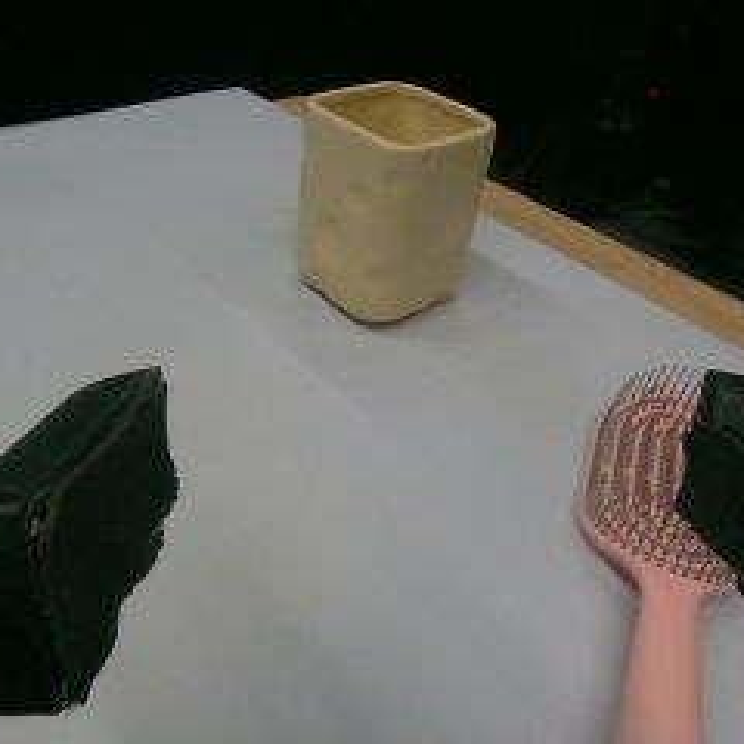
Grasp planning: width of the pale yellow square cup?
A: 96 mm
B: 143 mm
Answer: A
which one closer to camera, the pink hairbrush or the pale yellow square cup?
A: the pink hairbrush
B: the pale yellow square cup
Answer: A
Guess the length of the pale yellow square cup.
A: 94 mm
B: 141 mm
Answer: B
